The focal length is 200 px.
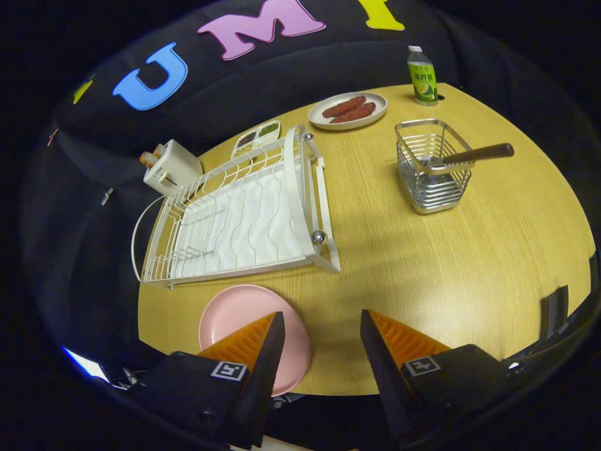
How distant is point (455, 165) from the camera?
0.491 ft

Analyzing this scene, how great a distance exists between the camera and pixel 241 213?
0.382m

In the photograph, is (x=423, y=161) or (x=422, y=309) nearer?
(x=422, y=309)

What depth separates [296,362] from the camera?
7.64 inches

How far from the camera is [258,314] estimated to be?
0.252 metres

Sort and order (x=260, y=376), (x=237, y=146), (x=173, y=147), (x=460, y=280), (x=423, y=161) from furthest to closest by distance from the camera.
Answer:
(x=237, y=146)
(x=173, y=147)
(x=423, y=161)
(x=460, y=280)
(x=260, y=376)

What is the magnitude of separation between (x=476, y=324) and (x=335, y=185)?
1.030ft

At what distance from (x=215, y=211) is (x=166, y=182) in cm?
20.3

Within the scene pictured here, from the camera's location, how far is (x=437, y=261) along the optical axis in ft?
0.652

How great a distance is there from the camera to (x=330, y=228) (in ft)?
0.948

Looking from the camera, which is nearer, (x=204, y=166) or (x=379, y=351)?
(x=379, y=351)

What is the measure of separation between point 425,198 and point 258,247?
0.828 feet

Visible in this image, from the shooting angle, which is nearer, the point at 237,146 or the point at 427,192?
the point at 427,192

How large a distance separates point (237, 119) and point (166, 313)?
0.726m

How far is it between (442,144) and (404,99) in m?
0.329

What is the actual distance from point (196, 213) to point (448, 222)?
515mm

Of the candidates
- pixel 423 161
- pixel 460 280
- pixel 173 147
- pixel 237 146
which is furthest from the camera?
pixel 237 146

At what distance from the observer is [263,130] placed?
54.4 centimetres

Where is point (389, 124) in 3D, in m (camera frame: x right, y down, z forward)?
(0.186, -0.258, 0.367)

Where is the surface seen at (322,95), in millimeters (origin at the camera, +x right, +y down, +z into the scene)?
(61, -521, 576)

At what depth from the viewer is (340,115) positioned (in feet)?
1.429

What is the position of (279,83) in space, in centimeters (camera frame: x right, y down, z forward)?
(-8.8, -54.2, 52.3)

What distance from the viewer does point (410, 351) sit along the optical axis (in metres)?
0.074
